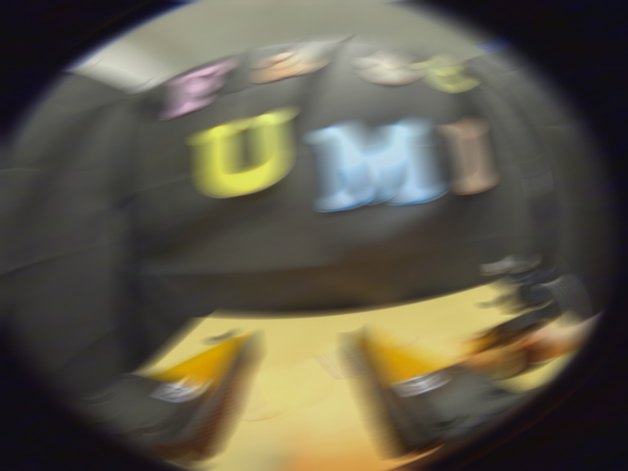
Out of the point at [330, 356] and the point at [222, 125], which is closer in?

It's the point at [330, 356].

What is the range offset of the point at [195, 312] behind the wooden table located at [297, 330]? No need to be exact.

Estimated 15 cm.

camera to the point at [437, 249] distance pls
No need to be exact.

It's about 63 cm away.

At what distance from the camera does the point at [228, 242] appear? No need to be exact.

Roughly 67 cm from the viewpoint.

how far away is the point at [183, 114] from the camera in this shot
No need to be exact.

Its depth is about 63 cm.

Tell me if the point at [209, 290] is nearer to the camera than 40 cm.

No.

